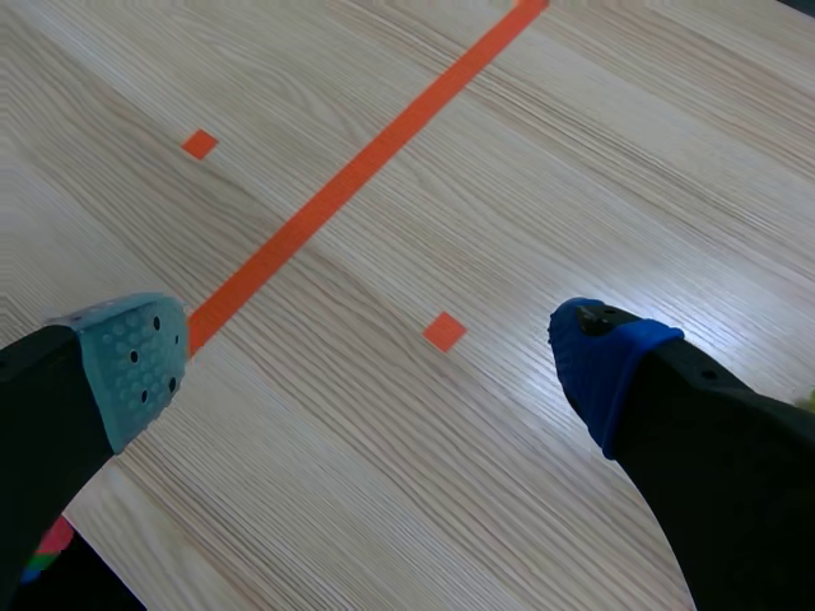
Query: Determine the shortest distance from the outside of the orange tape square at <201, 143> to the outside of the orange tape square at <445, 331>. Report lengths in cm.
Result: 20.1
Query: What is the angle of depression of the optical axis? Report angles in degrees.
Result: 69
